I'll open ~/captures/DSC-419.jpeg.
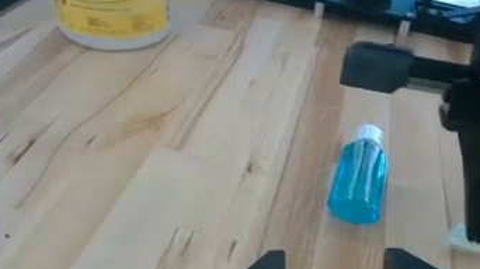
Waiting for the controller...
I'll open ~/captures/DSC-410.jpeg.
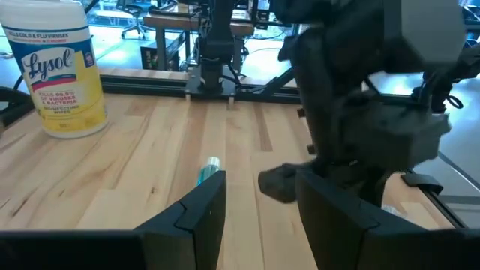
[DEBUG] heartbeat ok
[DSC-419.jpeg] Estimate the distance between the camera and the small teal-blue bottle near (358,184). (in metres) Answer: Close to 0.310 meters.
